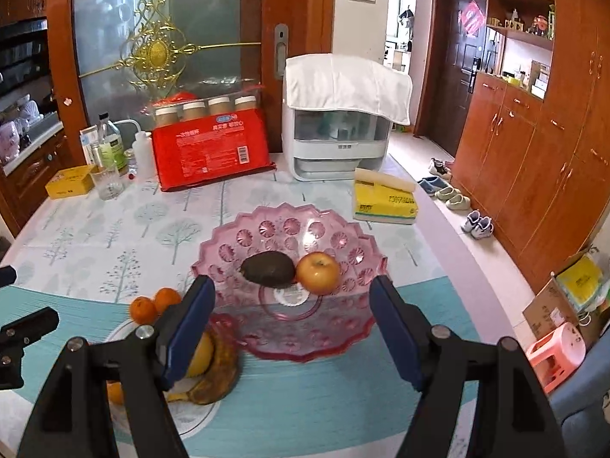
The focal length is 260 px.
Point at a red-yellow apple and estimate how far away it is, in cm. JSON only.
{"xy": [318, 272], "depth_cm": 35.9}
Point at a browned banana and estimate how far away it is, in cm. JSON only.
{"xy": [214, 383], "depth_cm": 25.2}
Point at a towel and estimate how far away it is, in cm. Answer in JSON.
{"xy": [348, 84], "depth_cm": 49.9}
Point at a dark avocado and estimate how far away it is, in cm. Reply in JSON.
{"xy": [267, 267], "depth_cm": 37.1}
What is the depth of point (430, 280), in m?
0.41
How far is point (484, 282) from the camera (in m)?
0.40
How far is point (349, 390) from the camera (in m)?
0.27
